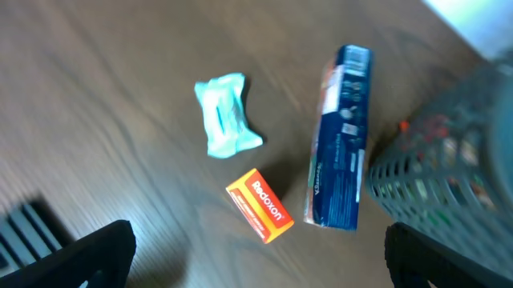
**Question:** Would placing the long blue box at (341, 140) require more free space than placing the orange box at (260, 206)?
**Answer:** yes

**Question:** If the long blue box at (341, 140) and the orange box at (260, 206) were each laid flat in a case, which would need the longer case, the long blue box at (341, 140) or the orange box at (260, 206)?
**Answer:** the long blue box

